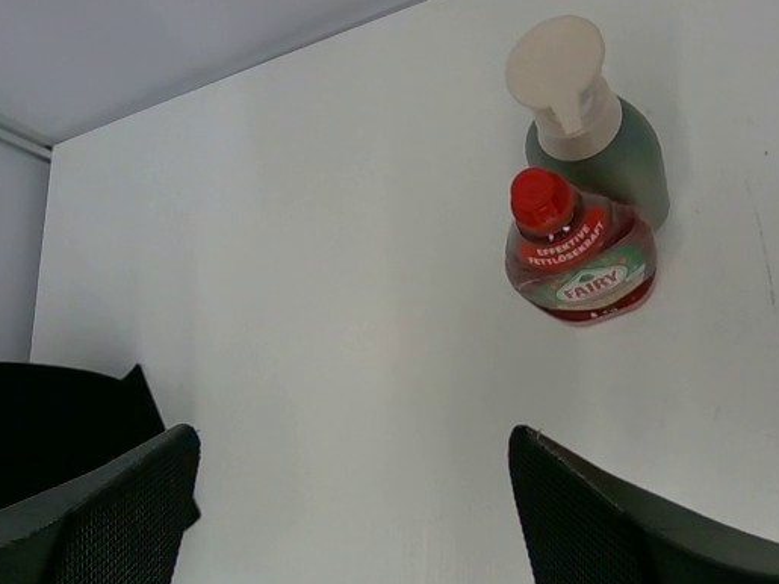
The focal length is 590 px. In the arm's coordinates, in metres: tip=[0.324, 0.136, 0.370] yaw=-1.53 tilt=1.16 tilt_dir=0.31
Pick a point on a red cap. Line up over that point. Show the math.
Red cap: at (542, 197)
Where the gripper would land: (606, 461)
Gap right in the picture ≈ 0.017 m, after correcting for the viewing angle (in raw pixels, the point is left of the landing spot)
Gap up in the picture ≈ 0.119 m
Picture right, in the arm's axes = (cos(yaw), sin(yaw)) = (cos(-1.53), sin(-1.53)) = (0.041, -0.999)
Picture up, in the arm's axes = (-sin(yaw), cos(yaw)) = (0.999, 0.041)
Move = gap right × picture right + gap up × picture up = 0.017 × (0.041, -0.999) + 0.119 × (0.999, 0.041) = (0.120, -0.012) m
New position = tip + move = (0.324, 0.136) + (0.120, -0.012) = (0.444, 0.124) m
Length of the move = √(0.120² + (-0.012)²) = 0.121 m
Already lined up (within 0.02 m)? 0.121 ≥ 0.02, so no
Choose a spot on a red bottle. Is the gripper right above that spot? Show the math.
Red bottle: at (580, 247)
Where the gripper would land: (606, 461)
Gap right in the picture ≈ 0.023 m, after correcting for the viewing angle (in raw pixels, the point is left of the landing spot)
Gap up in the picture ≈ 0.108 m
Picture right, in the arm's axes = (cos(yaw), sin(yaw)) = (cos(-1.53), sin(-1.53)) = (0.041, -0.999)
Picture up, in the arm's axes = (-sin(yaw), cos(yaw)) = (0.999, 0.041)
Move = gap right × picture right + gap up × picture up = 0.023 × (0.041, -0.999) + 0.108 × (0.999, 0.041) = (0.109, -0.019) m
New position = tip + move = (0.324, 0.136) + (0.109, -0.019) = (0.433, 0.117) m
Length of the move = √(0.109² + (-0.019)²) = 0.111 m
Lined up (within 0.02 m)? 0.111 ≥ 0.02, so no
